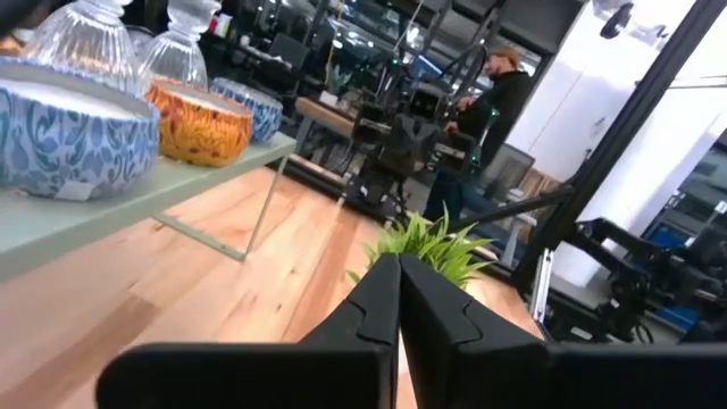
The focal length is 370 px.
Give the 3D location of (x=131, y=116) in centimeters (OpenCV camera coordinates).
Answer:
(-9.6, -3.7, 14.9)

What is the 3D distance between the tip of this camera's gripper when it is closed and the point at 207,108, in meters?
0.161

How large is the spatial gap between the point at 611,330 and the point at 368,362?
99.4 centimetres

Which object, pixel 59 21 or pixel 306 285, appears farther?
pixel 306 285

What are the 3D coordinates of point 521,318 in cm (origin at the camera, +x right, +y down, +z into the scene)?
(27.9, 19.8, 65.6)

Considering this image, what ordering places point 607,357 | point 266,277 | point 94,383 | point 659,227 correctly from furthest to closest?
point 659,227, point 266,277, point 94,383, point 607,357

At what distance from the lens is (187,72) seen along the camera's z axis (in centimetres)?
29.8

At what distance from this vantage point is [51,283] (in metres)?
0.287

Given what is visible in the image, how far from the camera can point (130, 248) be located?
364mm

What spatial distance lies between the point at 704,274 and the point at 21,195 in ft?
3.313

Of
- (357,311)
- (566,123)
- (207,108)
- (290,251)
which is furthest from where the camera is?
(566,123)

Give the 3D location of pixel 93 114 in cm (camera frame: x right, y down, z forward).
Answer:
(-9.8, -3.4, 13.0)

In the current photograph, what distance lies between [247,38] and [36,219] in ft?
14.784

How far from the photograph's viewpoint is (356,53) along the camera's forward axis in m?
3.931

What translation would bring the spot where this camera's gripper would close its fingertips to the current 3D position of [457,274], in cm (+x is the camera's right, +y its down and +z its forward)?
(6.9, 3.8, 20.9)

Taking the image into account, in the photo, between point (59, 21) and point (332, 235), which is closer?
point (59, 21)

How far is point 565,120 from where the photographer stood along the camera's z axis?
3.807 metres

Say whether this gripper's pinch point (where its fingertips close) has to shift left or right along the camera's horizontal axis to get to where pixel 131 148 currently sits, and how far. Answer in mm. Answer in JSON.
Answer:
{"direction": "left", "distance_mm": 102}

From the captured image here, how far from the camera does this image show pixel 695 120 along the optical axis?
3104 millimetres

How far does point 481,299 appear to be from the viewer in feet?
2.132

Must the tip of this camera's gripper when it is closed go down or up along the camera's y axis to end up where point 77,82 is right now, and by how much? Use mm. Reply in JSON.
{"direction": "up", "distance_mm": 75}

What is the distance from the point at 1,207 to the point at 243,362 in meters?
0.137

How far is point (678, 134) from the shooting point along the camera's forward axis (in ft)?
10.335

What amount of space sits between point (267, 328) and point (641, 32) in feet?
15.037

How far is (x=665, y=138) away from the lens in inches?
125.22

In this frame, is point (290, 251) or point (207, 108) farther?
point (290, 251)

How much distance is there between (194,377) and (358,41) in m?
4.246
